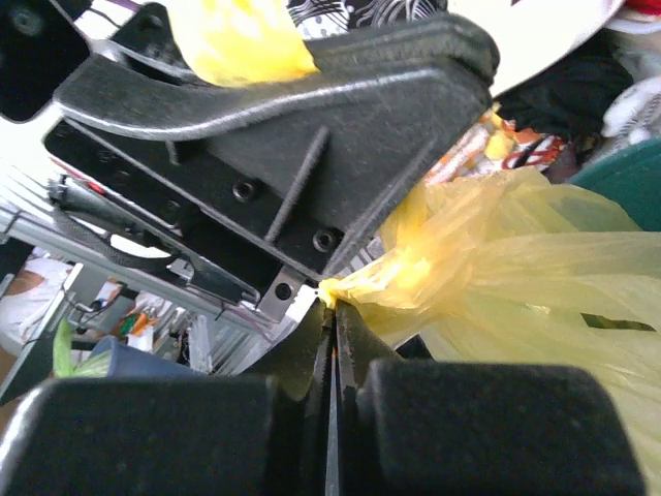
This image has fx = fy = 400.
[request] Can you tell if the surface at [106, 359] is more than 44 centimeters away from the camera? (Y/N)
[reply] Y
[request] What distance separates the surface at [358, 125] from the camera?
[reply] Somewhere near 9 centimeters.
[request] Which is the closer of the two, the surface at [158, 366] or the surface at [443, 119]?
[reply] The surface at [443, 119] is closer to the camera.
